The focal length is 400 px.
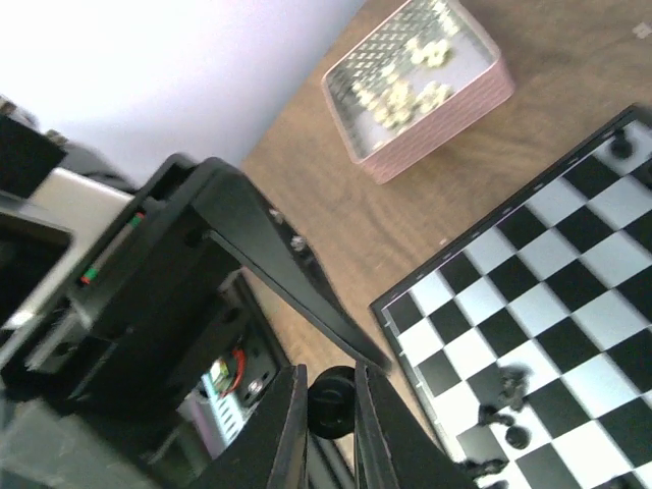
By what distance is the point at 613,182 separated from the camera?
30.2cm

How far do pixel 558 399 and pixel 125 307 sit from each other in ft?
0.949

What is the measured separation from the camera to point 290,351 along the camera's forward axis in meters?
0.469

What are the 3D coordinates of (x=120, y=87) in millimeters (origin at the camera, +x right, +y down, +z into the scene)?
(-297, -230, 575)

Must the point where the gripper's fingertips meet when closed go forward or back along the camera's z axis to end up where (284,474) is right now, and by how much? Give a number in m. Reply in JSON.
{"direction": "back", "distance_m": 0.041}

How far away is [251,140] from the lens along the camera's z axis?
0.721m

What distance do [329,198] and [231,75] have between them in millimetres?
295

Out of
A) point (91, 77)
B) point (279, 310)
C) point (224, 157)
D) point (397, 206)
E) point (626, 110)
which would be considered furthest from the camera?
point (224, 157)

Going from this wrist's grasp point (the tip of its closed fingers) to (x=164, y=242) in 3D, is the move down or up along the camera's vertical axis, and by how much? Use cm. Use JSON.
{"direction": "up", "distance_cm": 3.5}

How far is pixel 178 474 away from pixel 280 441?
10.1 centimetres

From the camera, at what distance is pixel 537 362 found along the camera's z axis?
0.295m

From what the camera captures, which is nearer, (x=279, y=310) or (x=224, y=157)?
(x=279, y=310)

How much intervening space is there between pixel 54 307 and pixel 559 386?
0.309 metres

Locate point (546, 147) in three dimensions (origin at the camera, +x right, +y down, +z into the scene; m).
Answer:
(0.203, -0.089, 0.360)

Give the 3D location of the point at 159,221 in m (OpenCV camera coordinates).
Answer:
(-0.054, -0.008, 0.131)

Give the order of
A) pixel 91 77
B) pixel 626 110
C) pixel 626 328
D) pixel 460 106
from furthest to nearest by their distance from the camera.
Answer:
pixel 91 77
pixel 460 106
pixel 626 110
pixel 626 328

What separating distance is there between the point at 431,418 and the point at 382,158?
25.8cm

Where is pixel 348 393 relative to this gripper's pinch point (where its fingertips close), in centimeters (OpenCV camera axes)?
(0.4, -0.3, -1.2)

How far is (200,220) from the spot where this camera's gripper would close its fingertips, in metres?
0.074

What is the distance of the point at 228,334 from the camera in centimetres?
18.0

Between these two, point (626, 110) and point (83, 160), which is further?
point (626, 110)

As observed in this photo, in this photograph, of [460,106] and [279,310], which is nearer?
[460,106]

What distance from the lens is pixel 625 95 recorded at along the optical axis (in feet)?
1.093

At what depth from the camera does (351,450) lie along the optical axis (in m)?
0.378

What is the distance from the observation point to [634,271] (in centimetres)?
27.6

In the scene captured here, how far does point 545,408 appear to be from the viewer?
0.282 m

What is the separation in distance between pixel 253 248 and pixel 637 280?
28.4 cm
